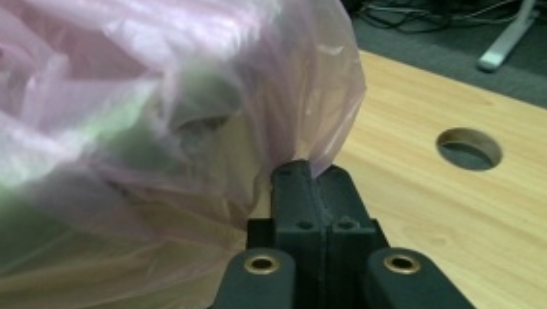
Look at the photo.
From the viewpoint of this photo, pixel x=406, y=184 is thirty-one centimetres away.
In this image, the depth of pixel x=383, y=128 is roughly thirty-five centimetres.
Between pixel x=435, y=97 and pixel x=375, y=170, the one that comes first in depth is pixel x=375, y=170.
From pixel x=368, y=132 to pixel x=435, y=97 it is eight centimetres.
In terms of distance to the camera, between pixel x=368, y=132 and pixel x=484, y=286 the larger belongs to pixel x=368, y=132.
As the crow flies, pixel x=499, y=184 to pixel x=406, y=184 is seven centimetres.
